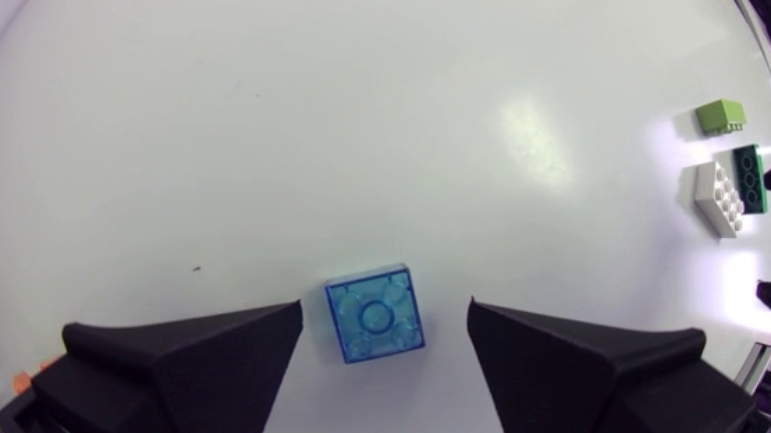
distance from camera to the small translucent blue brick seen at (373, 305): 4.4 inches
the small translucent blue brick seen at (373, 305) width (real): 1.2 inches
